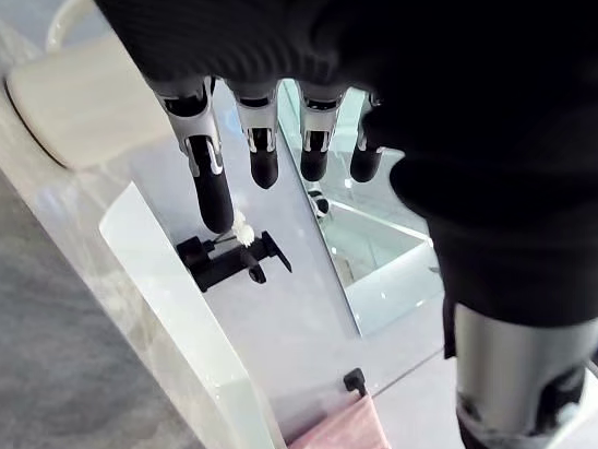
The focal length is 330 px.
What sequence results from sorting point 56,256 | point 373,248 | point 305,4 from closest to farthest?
point 305,4 → point 56,256 → point 373,248

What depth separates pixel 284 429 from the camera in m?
0.836

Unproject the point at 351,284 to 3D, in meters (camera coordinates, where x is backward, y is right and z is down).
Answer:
(-0.818, 0.133, 0.150)

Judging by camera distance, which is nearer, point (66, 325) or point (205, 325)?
point (66, 325)

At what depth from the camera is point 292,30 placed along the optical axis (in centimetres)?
6.0

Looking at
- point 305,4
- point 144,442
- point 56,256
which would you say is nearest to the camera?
point 305,4

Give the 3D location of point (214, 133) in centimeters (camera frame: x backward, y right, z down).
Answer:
(-12.5, -3.2, -3.4)

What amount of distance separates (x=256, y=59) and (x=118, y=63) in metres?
0.196

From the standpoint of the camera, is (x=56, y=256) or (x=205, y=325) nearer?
(x=56, y=256)

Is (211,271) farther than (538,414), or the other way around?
(211,271)

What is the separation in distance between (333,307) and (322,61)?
31.45 inches

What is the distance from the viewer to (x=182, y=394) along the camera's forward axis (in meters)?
0.230

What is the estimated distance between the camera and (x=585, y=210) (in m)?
0.047

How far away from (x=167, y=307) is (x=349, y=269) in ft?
1.410

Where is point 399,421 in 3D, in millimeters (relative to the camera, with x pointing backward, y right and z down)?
(-994, 305, 593)

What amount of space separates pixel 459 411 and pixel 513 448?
0.011 m

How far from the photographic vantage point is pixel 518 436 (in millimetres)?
65

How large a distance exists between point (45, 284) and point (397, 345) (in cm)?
92.4

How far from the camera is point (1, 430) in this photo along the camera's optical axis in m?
0.167

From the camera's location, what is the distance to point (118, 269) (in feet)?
0.770

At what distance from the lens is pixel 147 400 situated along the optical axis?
0.197 m

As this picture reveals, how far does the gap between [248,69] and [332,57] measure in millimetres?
21

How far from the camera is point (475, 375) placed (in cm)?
6.5
